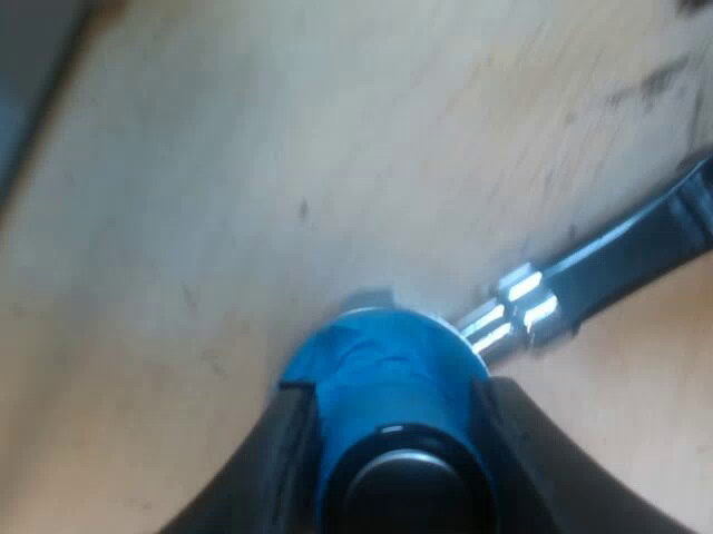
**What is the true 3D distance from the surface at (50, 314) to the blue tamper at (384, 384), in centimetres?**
12.4

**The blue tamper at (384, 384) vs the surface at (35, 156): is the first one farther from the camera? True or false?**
false

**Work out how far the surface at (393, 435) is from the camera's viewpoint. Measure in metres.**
0.094

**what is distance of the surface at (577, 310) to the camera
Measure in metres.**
0.212

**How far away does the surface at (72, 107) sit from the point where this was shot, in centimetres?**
20.4

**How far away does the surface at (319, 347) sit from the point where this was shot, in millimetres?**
144

